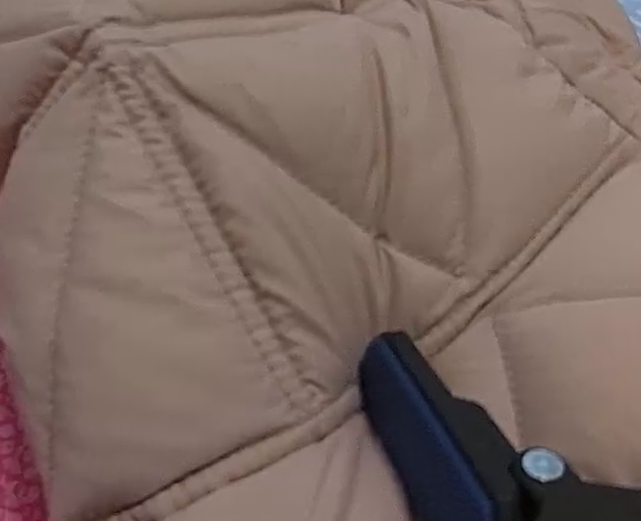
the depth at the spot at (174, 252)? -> The spot at (174, 252) appears at a camera distance of 9.4 centimeters.
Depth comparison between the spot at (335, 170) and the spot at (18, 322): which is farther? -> As for the spot at (335, 170) and the spot at (18, 322), the farther away is the spot at (335, 170).
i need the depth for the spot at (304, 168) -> The image puts the spot at (304, 168) at a depth of 11.0 centimeters.
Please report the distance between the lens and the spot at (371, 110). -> From the viewpoint of this photo, the spot at (371, 110) is 12.1 centimeters away.
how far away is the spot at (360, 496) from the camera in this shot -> The camera's distance to the spot at (360, 496) comes out to 9.1 centimeters.
